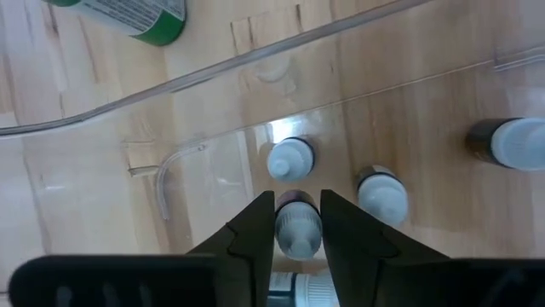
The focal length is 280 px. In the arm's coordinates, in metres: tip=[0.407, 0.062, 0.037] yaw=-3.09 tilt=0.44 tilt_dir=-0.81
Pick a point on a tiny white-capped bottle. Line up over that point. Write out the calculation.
Tiny white-capped bottle: pixel (290, 160)
Where the gripper would land: (300, 204)
Error right in the picture ≈ -0.003 m
Error up in the picture ≈ 0.017 m
Picture right, in the arm's axes = (cos(yaw), sin(yaw)) = (cos(-3.09), sin(-3.09)) = (-0.999, -0.052)
Picture up, in the arm's axes = (-sin(yaw), cos(yaw)) = (0.052, -0.999)
Move = error right × picture right + error up × picture up = -0.003 × (-0.999, -0.052) + 0.017 × (0.052, -0.999) = (0.004, -0.017) m
Goal = tip + move = (0.407, 0.062) + (0.004, -0.017) = (0.411, 0.045) m
Distance to move = √(0.004² + (-0.017)²) = 0.017 m
Already lined up (within 0.02 m)? 0.017 < 0.02, so yes
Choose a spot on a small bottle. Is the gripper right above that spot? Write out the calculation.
Small bottle: pixel (504, 140)
Where the gripper would land: (300, 204)
Error right in the picture ≈ 0.071 m
Error up in the picture ≈ 0.024 m
Picture right, in the arm's axes = (cos(yaw), sin(yaw)) = (cos(-3.09), sin(-3.09)) = (-0.999, -0.052)
Picture up, in the arm's axes = (-sin(yaw), cos(yaw)) = (0.052, -0.999)
Move = error right × picture right + error up × picture up = 0.071 × (-0.999, -0.052) + 0.024 × (0.052, -0.999) = (-0.070, -0.028) m
Goal = tip + move = (0.407, 0.062) + (-0.070, -0.028) = (0.337, 0.034) m
Distance to move = √((-0.070)² + (-0.028)²) = 0.075 m
Lined up (within 0.02 m)? 0.075 ≥ 0.02, so no
